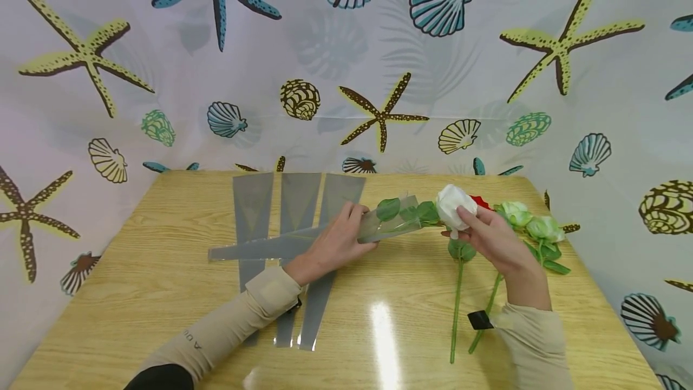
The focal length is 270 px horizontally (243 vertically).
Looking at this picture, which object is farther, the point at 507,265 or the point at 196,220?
the point at 196,220

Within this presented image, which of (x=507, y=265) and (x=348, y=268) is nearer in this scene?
(x=507, y=265)

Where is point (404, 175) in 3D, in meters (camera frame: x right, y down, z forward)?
(0.161, -0.055, 0.727)

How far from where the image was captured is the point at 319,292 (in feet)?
1.673

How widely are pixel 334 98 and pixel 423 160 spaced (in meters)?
0.289

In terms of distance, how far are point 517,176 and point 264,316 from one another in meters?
0.712

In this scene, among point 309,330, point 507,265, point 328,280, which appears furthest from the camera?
point 328,280

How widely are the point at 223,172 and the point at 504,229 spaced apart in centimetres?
66.2

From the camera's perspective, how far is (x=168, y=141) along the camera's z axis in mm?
640

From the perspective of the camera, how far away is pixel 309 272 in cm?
43.3

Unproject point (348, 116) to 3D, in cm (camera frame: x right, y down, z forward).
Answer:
(0.8, -18.7, 59.1)

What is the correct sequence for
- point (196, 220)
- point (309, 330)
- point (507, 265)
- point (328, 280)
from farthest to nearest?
1. point (196, 220)
2. point (328, 280)
3. point (309, 330)
4. point (507, 265)

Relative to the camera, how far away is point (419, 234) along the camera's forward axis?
1.990 ft

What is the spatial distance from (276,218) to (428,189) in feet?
1.258

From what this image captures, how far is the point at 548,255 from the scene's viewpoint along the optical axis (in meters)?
0.558

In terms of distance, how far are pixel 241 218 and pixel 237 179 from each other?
14.0 cm

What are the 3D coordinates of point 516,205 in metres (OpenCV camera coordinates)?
(0.370, 0.026, 0.586)

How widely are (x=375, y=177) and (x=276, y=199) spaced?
0.265 metres

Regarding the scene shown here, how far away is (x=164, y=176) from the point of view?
0.716 meters

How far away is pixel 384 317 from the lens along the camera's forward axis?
1.560 feet

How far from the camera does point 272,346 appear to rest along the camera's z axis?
1.492 feet

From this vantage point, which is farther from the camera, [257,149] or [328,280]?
[257,149]

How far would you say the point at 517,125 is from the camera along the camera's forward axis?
0.606m
